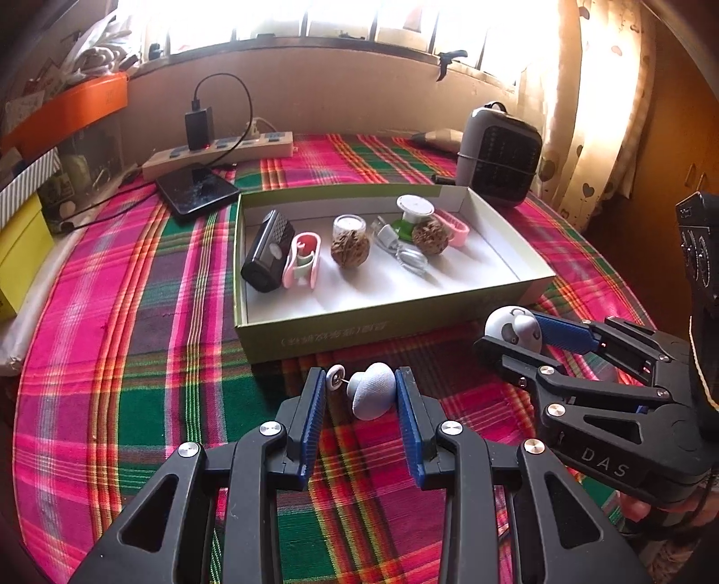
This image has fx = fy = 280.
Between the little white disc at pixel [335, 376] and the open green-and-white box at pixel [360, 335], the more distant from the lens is the open green-and-white box.
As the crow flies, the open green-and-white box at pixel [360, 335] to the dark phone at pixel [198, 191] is 10.3 inches.
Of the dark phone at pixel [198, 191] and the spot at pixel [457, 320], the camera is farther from the dark phone at pixel [198, 191].
